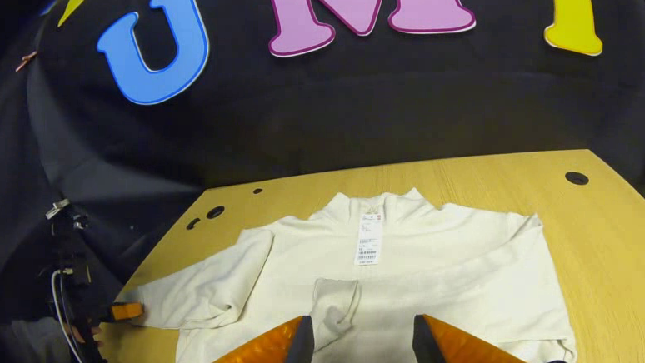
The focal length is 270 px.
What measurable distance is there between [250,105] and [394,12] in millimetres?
343

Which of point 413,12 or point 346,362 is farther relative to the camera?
point 413,12

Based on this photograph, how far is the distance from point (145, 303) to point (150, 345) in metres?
0.110

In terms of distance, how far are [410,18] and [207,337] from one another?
651 millimetres

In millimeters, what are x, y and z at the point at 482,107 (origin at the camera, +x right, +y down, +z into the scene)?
(324, -183, 462)

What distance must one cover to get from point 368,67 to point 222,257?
1.560 feet

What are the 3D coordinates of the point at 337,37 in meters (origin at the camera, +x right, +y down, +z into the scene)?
(0.019, -0.287, 0.404)

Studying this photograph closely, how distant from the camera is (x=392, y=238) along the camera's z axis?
0.395m

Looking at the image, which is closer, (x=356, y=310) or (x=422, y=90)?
(x=356, y=310)

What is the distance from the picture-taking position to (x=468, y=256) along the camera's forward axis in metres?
0.309

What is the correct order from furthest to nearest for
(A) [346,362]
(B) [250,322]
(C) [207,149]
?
(C) [207,149], (B) [250,322], (A) [346,362]

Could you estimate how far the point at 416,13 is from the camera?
35.1 centimetres

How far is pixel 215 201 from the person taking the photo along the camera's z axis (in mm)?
713

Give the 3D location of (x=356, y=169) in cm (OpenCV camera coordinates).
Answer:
(8.0, -3.3, 63.5)

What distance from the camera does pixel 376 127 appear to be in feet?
1.765

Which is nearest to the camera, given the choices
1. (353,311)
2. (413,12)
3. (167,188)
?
(353,311)

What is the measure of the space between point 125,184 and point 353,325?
813 mm

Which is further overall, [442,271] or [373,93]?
[373,93]

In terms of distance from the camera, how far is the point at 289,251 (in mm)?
436

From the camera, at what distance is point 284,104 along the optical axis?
0.516 meters

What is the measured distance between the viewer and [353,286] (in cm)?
29.9

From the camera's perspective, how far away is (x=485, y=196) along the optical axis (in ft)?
1.380

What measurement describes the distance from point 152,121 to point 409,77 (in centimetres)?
59.3
